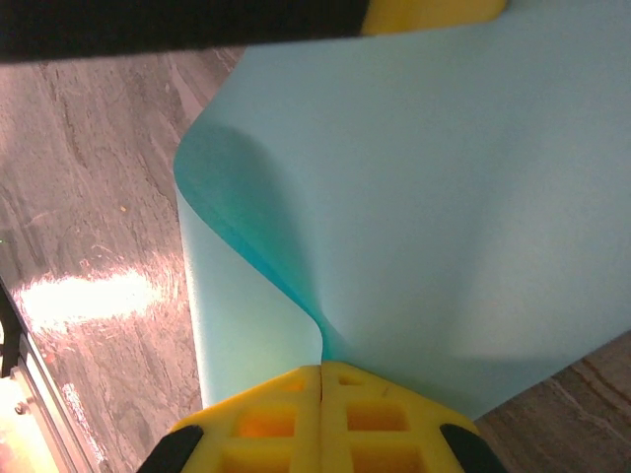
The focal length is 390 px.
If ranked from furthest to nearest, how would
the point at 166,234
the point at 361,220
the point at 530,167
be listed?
1. the point at 166,234
2. the point at 361,220
3. the point at 530,167

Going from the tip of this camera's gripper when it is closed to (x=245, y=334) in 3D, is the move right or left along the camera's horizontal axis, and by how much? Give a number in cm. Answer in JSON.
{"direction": "left", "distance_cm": 2.1}

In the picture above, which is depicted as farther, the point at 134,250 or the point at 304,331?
the point at 134,250

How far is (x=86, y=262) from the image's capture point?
0.617 ft

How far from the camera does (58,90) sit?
0.576ft

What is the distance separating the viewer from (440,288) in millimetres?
78

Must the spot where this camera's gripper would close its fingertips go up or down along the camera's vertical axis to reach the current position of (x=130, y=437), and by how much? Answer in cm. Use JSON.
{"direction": "down", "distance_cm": 6.4}

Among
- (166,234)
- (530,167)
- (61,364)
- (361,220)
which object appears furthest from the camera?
(61,364)

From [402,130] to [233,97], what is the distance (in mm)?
51

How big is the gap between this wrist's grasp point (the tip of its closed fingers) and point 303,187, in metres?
0.048

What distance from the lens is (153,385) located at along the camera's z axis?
0.165m

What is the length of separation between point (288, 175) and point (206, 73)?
0.144ft

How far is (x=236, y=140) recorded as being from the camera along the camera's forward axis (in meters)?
0.104

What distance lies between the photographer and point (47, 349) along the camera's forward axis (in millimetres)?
252

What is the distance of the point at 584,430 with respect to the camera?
0.066 metres

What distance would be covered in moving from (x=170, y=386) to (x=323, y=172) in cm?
11.8

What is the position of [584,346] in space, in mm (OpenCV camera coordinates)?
(45, 18, 64)

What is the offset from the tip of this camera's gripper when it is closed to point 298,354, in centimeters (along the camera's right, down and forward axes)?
(-0.6, -0.5, 0.7)

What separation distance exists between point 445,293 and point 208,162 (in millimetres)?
74

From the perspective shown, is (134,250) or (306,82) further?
(134,250)

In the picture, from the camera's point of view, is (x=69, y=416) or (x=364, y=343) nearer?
(x=364, y=343)

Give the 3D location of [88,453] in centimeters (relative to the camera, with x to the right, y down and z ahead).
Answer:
(-14.1, 13.4, 23.6)

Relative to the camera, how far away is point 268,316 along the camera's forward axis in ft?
0.342

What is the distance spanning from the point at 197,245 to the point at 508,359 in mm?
87

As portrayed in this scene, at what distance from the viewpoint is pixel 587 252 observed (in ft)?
0.203

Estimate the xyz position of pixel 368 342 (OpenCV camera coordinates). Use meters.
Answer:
(0.012, 0.024, 0.089)
